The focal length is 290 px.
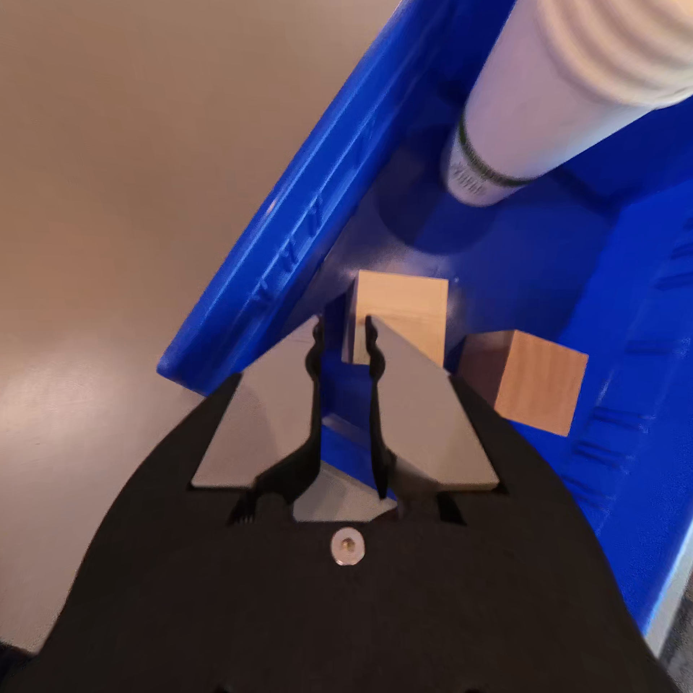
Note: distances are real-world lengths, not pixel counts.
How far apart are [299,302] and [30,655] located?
10.53 inches

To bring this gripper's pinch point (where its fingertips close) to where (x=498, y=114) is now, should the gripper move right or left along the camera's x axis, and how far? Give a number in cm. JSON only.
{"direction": "right", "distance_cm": 7.9}

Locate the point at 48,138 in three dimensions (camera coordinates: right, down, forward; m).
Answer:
(-0.188, -0.132, 0.184)

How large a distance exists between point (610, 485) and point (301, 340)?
0.17m

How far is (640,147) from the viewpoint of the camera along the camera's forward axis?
0.20m

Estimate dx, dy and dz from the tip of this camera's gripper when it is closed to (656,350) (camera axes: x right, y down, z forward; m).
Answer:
(0.174, 0.017, 0.010)

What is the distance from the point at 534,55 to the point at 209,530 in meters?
0.20

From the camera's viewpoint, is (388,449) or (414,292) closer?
(388,449)

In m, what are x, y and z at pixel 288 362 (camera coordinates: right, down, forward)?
(-0.020, 0.006, 0.100)

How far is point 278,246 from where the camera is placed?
0.406 ft

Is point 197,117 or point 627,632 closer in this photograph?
point 627,632

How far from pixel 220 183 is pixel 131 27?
0.12m

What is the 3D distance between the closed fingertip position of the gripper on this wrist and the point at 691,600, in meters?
1.95

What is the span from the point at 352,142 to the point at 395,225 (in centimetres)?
8.7

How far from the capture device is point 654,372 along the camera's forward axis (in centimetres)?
15.9

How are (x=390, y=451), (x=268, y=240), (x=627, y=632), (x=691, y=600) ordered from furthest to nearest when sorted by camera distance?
(x=691, y=600) > (x=268, y=240) > (x=390, y=451) > (x=627, y=632)

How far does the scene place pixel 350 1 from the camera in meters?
0.22

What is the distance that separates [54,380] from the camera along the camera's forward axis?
0.18m

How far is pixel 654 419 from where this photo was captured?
0.15m

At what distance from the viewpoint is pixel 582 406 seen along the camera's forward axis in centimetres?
18.2

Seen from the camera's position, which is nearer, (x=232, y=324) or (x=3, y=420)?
(x=232, y=324)

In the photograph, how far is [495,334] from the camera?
17.7 cm

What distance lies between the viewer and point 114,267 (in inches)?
7.38

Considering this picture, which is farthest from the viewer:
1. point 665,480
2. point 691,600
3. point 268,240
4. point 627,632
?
point 691,600

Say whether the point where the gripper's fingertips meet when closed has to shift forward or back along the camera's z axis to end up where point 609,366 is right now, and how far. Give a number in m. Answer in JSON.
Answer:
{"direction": "forward", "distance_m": 0.029}

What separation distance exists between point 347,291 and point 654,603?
0.21 meters

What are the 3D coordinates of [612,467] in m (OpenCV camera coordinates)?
(0.139, 0.063, 0.152)
